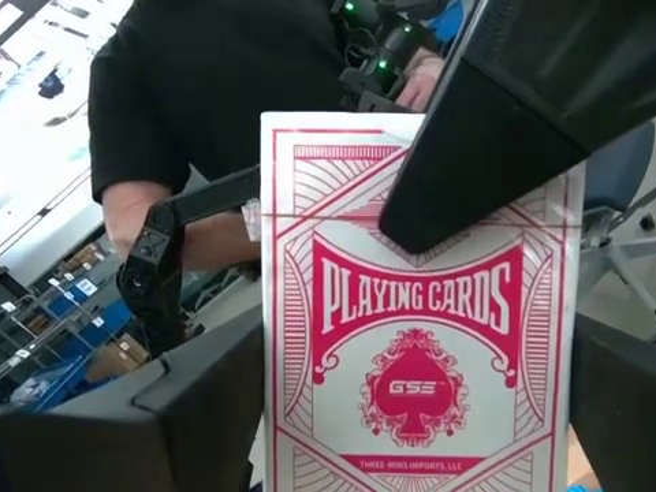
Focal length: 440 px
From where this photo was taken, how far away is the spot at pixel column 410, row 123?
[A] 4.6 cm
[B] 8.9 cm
B
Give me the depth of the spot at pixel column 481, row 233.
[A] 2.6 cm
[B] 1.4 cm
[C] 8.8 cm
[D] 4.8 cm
C
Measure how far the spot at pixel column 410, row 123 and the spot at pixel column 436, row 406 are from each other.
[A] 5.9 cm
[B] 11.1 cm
A
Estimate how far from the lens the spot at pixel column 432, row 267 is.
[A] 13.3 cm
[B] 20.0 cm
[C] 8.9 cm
C
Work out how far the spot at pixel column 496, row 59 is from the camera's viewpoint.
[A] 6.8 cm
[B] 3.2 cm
A
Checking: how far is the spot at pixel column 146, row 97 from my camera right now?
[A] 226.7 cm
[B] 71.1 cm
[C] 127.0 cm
B
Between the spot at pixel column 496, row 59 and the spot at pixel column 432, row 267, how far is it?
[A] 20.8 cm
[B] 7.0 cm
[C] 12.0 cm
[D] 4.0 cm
D
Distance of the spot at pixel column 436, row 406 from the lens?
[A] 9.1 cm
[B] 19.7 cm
A
